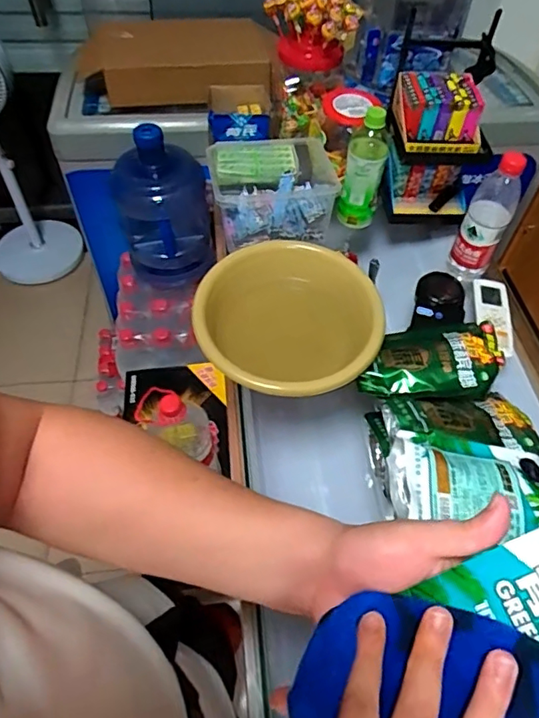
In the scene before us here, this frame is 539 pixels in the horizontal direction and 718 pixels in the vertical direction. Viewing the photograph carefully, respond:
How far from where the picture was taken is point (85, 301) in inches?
78.08

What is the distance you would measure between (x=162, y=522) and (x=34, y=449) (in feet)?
0.338

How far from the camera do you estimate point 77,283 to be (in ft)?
6.494

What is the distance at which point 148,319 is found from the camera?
123.3 cm

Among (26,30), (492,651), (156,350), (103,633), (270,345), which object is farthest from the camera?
(26,30)

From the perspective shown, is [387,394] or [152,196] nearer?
[387,394]

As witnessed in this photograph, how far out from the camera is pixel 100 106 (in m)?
1.137

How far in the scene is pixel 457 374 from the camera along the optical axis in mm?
677

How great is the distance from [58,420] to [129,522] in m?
0.094

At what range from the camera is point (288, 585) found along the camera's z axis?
352 millimetres

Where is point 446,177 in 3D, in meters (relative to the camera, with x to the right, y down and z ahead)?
(0.327, -0.337, 0.929)

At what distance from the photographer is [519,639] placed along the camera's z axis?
0.280 metres

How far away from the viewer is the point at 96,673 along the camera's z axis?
1.107 feet

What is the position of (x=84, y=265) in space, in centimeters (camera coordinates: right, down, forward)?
(-69.5, -35.6, 197.4)

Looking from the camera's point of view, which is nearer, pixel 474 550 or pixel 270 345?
pixel 474 550

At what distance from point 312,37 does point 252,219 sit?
34.8 centimetres

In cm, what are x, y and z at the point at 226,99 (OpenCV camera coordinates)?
(-8.9, -54.3, 105.2)

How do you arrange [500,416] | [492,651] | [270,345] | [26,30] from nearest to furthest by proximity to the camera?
[492,651]
[500,416]
[270,345]
[26,30]

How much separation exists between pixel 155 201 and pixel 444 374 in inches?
26.15

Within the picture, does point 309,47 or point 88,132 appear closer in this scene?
point 309,47

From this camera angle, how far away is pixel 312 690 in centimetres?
29.3

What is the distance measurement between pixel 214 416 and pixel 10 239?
1.378 meters

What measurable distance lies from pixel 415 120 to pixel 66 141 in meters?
0.738
